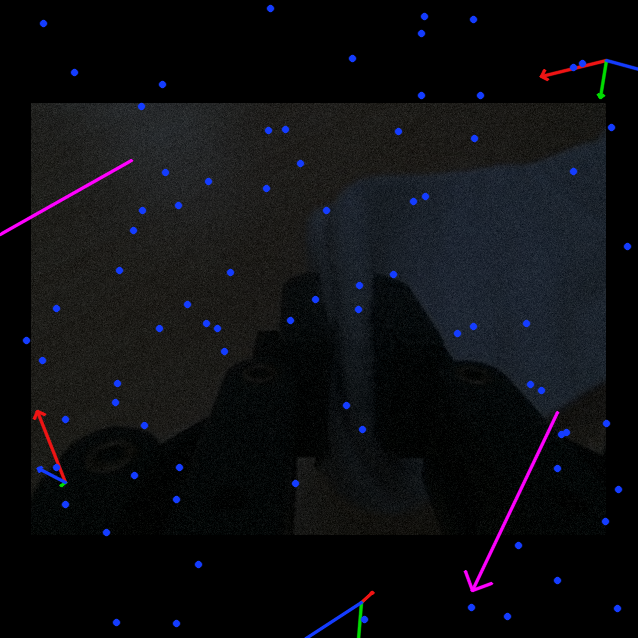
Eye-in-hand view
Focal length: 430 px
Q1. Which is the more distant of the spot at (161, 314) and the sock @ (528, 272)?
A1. spot at (161, 314)

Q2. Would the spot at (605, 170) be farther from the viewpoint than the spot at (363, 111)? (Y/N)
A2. N

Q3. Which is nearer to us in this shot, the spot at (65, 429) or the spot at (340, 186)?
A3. spot at (65, 429)

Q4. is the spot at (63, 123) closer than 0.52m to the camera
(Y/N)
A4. Y

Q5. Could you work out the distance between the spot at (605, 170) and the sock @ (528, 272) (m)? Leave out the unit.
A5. 0.071

